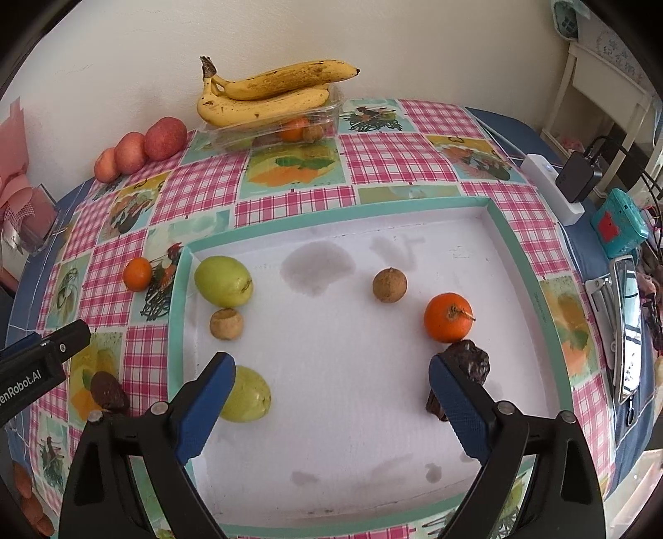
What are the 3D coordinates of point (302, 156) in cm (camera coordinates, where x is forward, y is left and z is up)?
(27.9, 3.4, 15.5)

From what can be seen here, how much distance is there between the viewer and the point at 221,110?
0.768 ft

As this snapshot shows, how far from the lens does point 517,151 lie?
285 mm

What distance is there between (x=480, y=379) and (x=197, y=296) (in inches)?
9.08

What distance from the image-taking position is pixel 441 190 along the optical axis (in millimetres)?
241

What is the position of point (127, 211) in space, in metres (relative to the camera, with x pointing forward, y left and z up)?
(0.269, 0.294, 0.106)

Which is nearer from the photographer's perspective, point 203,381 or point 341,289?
point 203,381

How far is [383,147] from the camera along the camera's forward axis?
281 millimetres

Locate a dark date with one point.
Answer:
(465, 364)

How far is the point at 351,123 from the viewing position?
0.324m

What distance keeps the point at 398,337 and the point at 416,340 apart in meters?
0.014

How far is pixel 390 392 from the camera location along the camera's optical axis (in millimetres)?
163

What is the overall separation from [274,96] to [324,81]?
70 millimetres

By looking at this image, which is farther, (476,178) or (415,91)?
(415,91)

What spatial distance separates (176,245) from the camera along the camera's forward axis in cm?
23.6

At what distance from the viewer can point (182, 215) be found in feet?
0.817

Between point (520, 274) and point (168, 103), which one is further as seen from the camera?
point (168, 103)

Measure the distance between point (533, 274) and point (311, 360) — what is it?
19.6 cm
